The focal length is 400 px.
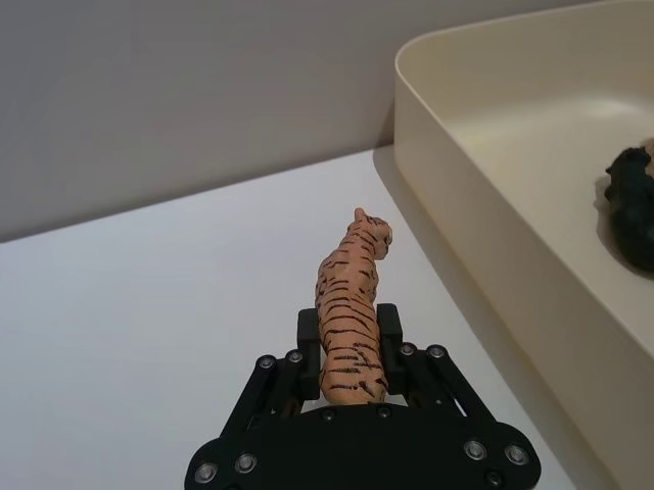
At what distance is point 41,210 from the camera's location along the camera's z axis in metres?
0.25

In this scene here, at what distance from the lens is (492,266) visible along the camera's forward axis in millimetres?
201

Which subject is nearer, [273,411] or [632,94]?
[273,411]

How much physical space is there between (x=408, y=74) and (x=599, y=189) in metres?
0.16

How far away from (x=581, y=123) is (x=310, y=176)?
0.23m

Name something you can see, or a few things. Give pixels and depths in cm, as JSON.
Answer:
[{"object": "orange striped tiger toy", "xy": [349, 311], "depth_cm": 16.1}, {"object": "box wall", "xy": [491, 226], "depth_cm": 19.1}]

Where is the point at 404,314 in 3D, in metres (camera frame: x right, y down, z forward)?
(0.043, 0.038, 0.224)

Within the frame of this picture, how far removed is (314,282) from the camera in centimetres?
23.4

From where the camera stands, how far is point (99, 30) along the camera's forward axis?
0.633 ft

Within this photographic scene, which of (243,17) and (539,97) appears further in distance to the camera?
(539,97)

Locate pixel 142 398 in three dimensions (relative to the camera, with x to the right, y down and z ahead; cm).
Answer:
(-8.6, 7.1, 18.7)

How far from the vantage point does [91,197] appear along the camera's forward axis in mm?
257

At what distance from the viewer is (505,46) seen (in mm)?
268

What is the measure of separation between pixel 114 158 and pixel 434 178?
0.19 m

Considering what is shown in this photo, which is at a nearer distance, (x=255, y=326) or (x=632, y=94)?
(x=255, y=326)

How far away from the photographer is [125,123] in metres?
0.23

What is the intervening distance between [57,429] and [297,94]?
0.22 meters

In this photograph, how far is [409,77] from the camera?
255mm
